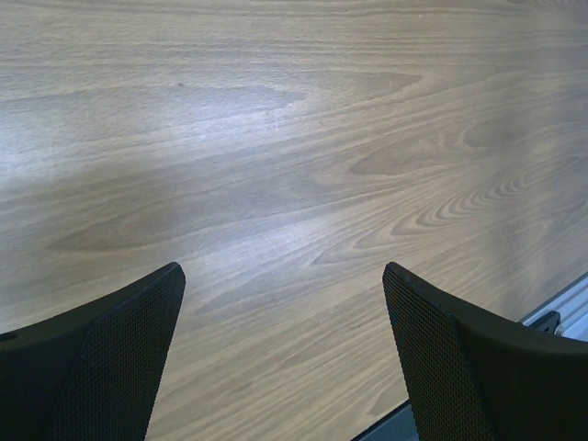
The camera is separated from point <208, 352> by 10.0 in.
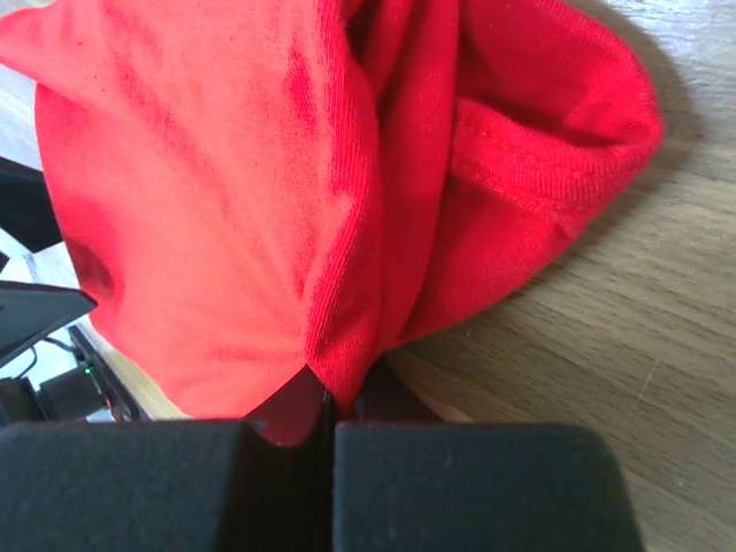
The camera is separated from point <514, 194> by 3.4 in.
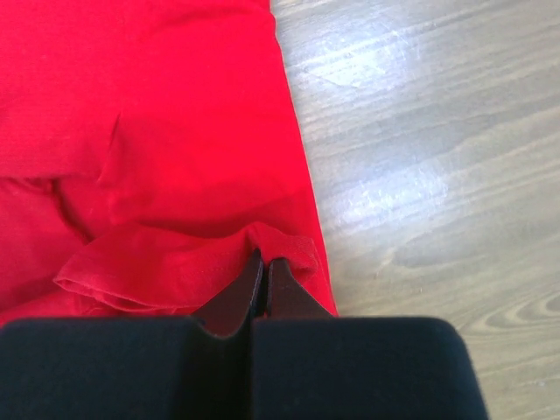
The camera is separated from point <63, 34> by 6.4 in.
